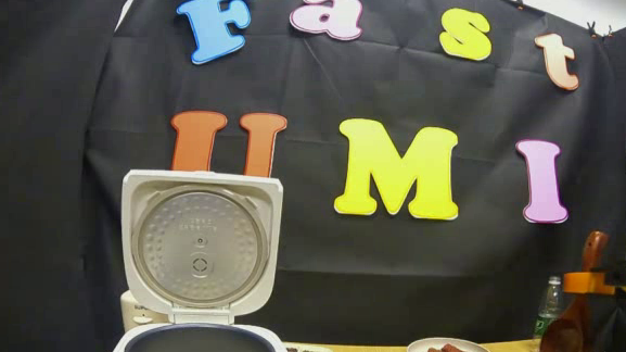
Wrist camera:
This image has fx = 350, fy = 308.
Q: distance from camera to the point at <596, 205>?
A: roughly 88.6 cm
Q: distance from camera to the point at <439, 40>?
A: roughly 101.4 cm
Q: depth from camera for the point at <257, 302>
A: roughly 46.6 cm
Q: From the viewpoint of this shot, is the point at <522, 261> under 56 cm away? Answer yes or no.
A: no
Q: distance between the point at <257, 302> and the point at <522, 261>?
A: roughly 80.8 cm
